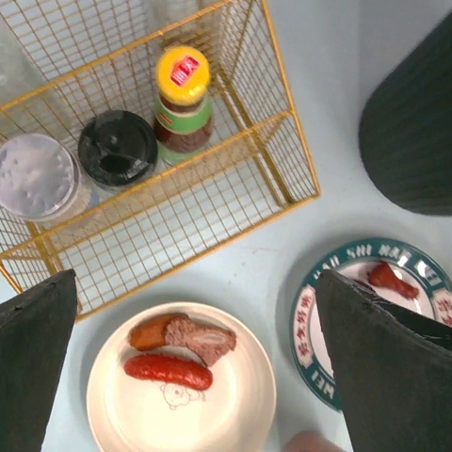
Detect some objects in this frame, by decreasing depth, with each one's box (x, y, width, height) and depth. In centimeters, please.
- piece of meat: [367, 261, 52, 38]; 44.7 cm
- white plate: [87, 302, 189, 150]; 43.8 cm
- piece of meat: [165, 317, 71, 50]; 43.8 cm
- piece of meat: [129, 313, 59, 38]; 43.2 cm
- red sausage: [123, 354, 90, 37]; 42.3 cm
- jar with black lid: [78, 110, 80, 83]; 31.2 cm
- spice jar with yellow lid: [154, 46, 58, 119]; 28.2 cm

